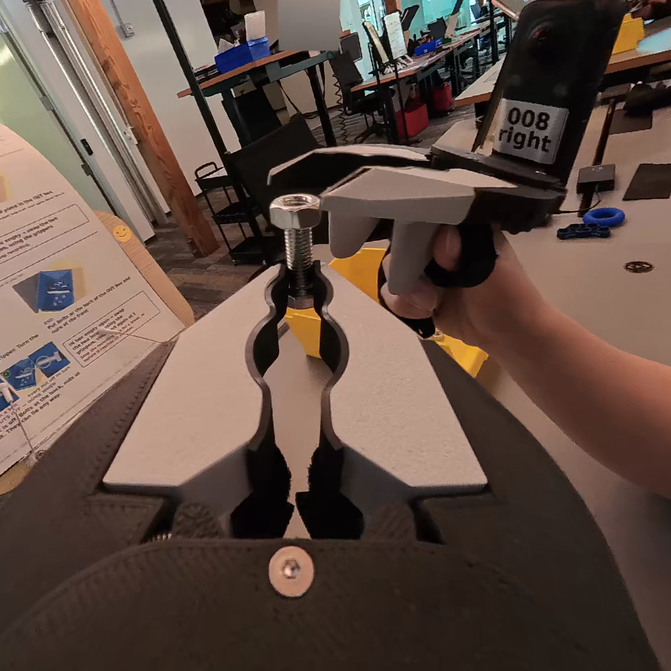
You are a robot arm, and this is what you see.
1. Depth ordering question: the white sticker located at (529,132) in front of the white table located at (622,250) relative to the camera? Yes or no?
yes
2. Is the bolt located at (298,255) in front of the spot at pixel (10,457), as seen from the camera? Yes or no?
yes
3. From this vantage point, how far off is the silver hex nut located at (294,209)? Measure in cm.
12.7 cm.
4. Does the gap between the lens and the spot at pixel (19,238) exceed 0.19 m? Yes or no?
yes
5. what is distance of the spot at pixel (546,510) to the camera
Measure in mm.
It's roughly 66 mm from the lens.
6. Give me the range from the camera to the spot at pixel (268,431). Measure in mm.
75 mm from the camera.
